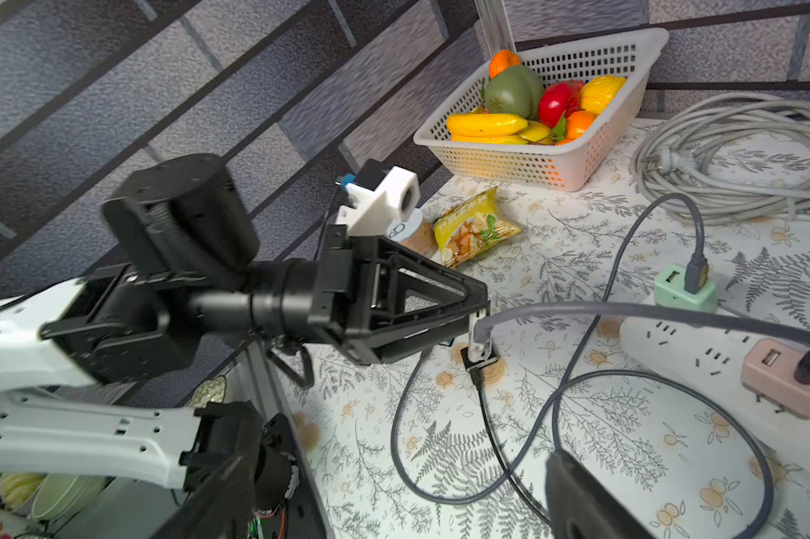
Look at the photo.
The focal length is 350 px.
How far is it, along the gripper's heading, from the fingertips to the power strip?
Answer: Around 206 mm
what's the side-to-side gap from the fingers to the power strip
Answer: 260 mm to the right
